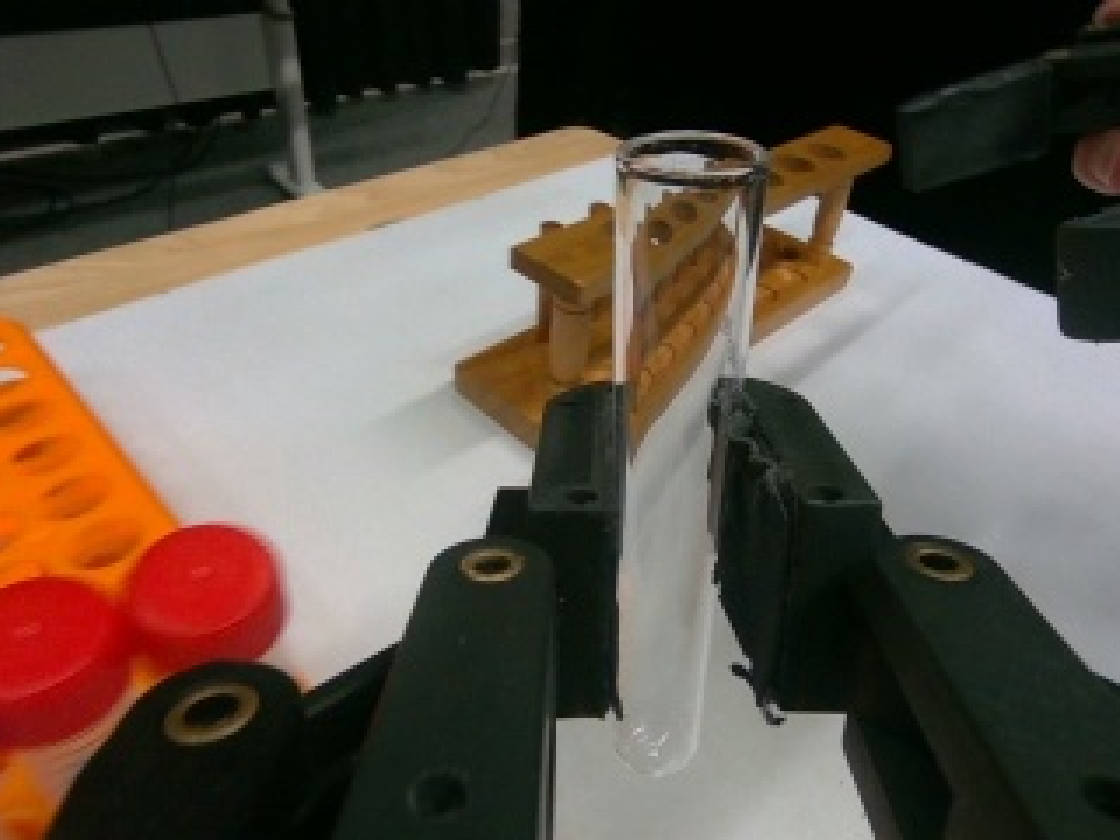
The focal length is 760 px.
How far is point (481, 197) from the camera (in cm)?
49.4
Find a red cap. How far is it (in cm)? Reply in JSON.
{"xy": [33, 663], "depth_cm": 9.5}
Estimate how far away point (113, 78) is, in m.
1.43
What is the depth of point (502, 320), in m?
0.39
